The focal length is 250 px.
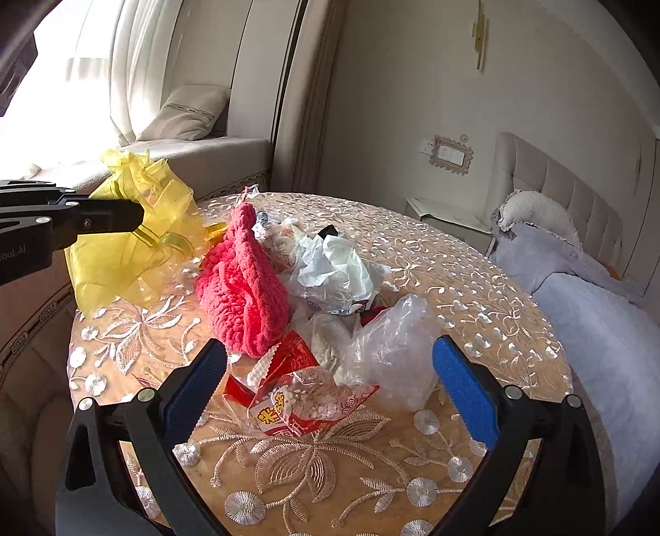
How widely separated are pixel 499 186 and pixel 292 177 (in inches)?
47.27

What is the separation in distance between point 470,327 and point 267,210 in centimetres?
44.1

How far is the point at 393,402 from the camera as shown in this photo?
0.170 meters

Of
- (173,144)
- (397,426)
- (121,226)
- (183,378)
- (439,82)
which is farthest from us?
(439,82)

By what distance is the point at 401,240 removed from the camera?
508mm

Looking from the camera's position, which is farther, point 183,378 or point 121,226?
point 121,226

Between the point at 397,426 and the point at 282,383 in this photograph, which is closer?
the point at 282,383

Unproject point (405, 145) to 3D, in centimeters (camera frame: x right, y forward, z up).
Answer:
(45.2, 132.7, 74.7)

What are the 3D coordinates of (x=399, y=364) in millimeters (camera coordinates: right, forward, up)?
(47, 157, -62)

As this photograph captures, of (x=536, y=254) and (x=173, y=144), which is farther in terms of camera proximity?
(x=536, y=254)

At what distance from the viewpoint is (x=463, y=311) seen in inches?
12.69

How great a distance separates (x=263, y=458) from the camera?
0.132 metres

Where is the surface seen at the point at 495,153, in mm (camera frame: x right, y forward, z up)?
(1042, 1214, 742)

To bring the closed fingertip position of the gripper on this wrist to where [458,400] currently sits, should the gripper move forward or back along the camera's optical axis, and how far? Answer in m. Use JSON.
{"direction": "back", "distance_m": 0.050}

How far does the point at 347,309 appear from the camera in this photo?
0.217 metres

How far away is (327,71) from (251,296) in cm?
120.4

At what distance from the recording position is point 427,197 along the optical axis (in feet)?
4.815

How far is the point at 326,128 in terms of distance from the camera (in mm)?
1312

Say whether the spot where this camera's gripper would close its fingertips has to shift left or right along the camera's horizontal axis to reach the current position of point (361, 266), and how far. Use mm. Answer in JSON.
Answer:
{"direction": "right", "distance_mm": 25}

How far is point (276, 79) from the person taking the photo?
871 mm

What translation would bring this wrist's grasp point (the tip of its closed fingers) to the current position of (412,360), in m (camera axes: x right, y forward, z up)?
(0.055, 0.028, -0.023)

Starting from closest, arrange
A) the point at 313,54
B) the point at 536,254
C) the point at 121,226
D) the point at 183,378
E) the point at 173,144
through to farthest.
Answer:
the point at 183,378 → the point at 121,226 → the point at 173,144 → the point at 313,54 → the point at 536,254

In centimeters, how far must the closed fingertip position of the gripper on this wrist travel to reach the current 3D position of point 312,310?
10.6

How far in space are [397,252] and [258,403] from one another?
0.386 metres

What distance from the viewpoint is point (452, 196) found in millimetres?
1435

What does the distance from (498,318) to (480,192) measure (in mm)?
1405

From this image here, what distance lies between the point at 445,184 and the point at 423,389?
5.081ft
